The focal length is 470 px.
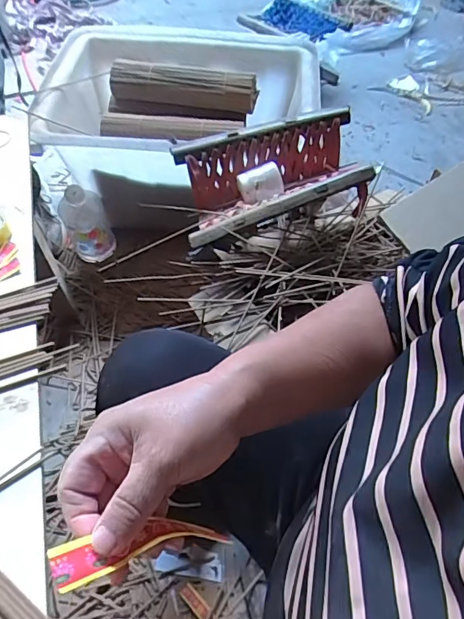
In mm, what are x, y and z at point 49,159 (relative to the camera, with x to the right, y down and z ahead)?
(-491, -403, 1275)

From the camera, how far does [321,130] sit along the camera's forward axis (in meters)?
0.804

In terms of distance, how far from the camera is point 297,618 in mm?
275

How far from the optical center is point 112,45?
3.684 feet

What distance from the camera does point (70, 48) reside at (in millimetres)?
1119

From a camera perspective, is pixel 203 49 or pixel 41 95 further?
pixel 203 49

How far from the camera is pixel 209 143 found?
2.589 feet

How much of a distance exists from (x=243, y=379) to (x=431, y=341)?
11.0 centimetres

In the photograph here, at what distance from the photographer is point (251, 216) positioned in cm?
74.3

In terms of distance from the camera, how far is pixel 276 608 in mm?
376

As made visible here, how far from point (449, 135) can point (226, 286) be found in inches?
41.73

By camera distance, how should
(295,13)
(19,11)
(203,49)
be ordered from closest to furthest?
(203,49)
(295,13)
(19,11)

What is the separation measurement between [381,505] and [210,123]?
955 mm

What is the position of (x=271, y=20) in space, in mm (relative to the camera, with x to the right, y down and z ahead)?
(121, -881, 1445)

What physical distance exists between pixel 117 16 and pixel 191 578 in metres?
1.982

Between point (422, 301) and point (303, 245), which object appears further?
point (303, 245)

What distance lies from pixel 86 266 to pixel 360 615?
0.985 m

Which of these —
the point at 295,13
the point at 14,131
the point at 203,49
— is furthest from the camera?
the point at 295,13

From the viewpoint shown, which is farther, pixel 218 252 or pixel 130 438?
pixel 218 252

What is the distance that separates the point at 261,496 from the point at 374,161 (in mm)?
1152

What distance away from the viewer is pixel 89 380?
93.2cm

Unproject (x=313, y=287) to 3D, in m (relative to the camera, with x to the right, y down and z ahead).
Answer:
(0.130, -0.035, 0.757)

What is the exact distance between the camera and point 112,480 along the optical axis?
267 mm
